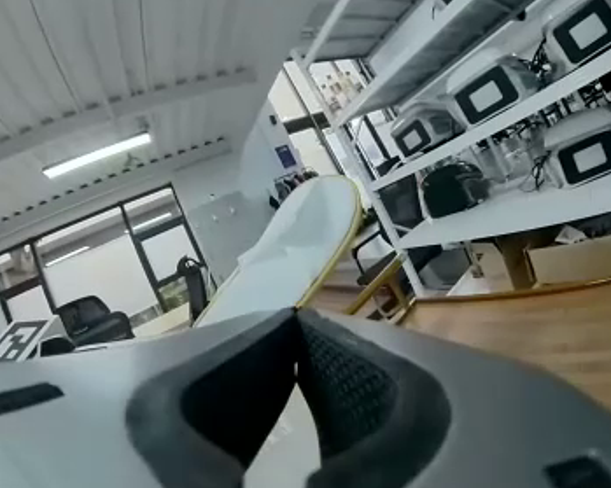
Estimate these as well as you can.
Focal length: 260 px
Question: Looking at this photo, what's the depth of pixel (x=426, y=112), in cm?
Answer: 117.3

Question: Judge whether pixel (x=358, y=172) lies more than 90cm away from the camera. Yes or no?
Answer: Yes.

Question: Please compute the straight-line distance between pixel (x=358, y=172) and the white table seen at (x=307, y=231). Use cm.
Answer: 125.6

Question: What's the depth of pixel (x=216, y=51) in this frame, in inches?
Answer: 82.7

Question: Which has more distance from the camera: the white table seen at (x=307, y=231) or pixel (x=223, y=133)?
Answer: pixel (x=223, y=133)

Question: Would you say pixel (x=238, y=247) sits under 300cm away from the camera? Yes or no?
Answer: No.

